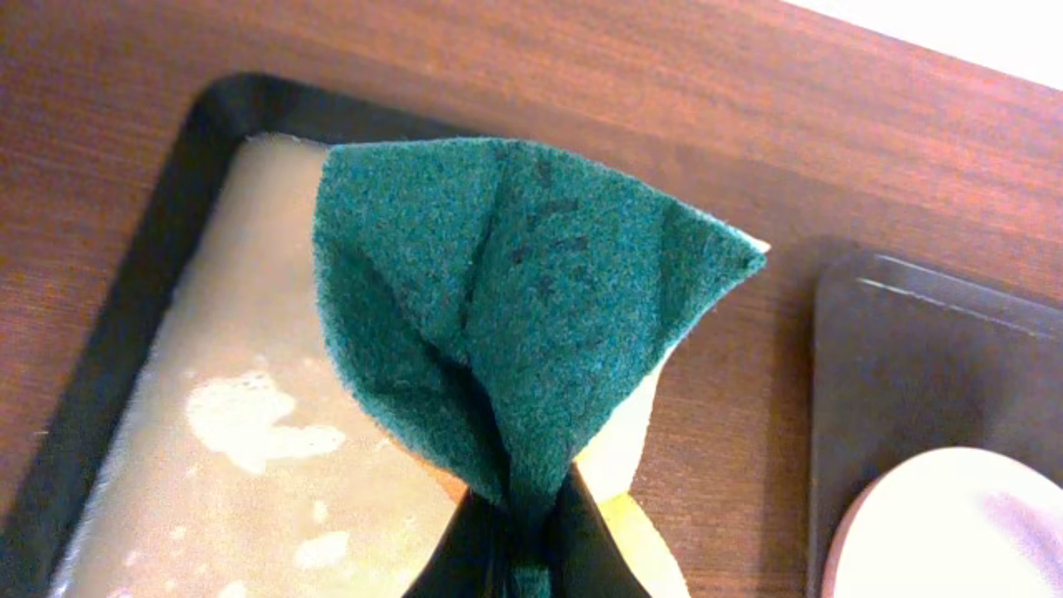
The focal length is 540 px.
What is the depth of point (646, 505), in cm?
26.0
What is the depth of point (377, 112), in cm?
25.6
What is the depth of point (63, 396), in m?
0.190
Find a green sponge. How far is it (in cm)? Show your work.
Pixel: (522, 273)
Endpoints: (370, 414), (587, 160)
Apparent size = √((587 − 370)² + (414 − 160)²) = 334 px
True size ≈ 5.6 cm
Distance from the camera = focal length × true size ÷ apparent size = 540 × 5.6 ÷ 334 = 9.1 cm
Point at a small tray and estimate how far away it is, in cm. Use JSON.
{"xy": [939, 349], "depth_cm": 32.1}
